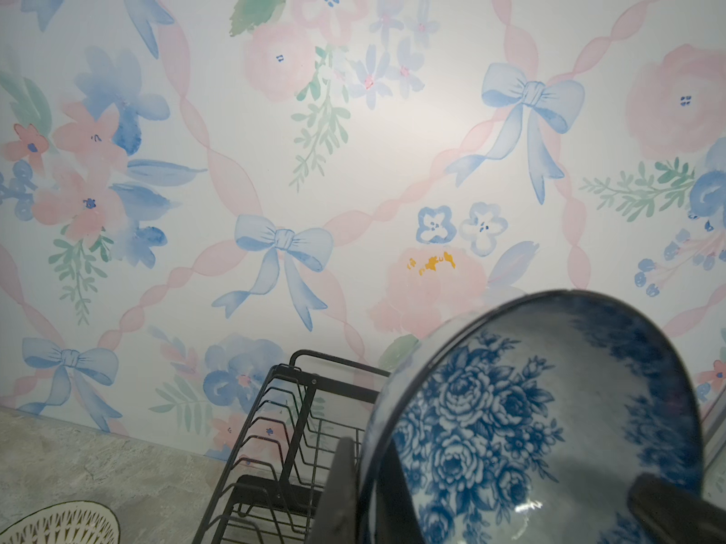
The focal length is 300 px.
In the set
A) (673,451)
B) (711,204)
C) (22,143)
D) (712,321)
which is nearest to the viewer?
(673,451)

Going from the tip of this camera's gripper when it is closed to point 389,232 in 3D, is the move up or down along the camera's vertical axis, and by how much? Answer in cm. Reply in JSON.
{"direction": "up", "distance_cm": 10.8}

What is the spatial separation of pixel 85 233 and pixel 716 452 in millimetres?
1076

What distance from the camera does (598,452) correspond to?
117 millimetres

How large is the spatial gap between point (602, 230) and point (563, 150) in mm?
134

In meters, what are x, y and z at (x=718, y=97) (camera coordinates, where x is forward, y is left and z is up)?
(0.427, -0.491, 0.226)

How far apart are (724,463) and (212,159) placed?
95.3 centimetres

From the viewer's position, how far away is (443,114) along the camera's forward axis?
0.43m

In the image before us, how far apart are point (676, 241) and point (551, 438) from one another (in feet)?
1.79

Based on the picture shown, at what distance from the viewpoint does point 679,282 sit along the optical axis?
48.6 cm

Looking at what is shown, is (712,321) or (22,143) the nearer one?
(22,143)

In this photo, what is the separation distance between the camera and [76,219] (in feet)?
1.42

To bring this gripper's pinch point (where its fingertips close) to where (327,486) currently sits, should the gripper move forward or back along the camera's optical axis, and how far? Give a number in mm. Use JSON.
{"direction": "back", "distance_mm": 21}

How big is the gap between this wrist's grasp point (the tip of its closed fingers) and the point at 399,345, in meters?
0.42

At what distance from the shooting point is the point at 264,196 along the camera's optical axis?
0.44 metres

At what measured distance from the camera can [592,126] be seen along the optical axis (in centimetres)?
43.5

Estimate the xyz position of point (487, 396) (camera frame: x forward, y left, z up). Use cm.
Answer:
(12.7, -5.2, -4.9)

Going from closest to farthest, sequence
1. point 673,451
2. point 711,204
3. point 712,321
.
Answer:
1. point 673,451
2. point 711,204
3. point 712,321

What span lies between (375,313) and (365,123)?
263mm

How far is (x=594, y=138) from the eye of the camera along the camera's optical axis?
0.44 metres

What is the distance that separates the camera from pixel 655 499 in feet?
0.27

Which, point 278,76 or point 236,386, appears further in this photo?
point 236,386

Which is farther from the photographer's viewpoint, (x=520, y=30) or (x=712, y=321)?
(x=712, y=321)

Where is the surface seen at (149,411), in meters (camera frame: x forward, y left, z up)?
(0.506, 0.358, -0.220)

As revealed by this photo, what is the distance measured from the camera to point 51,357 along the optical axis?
479 mm

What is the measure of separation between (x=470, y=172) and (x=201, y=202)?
38.8 cm

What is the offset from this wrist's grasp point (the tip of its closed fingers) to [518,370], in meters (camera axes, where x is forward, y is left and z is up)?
(0.032, -0.065, 0.015)
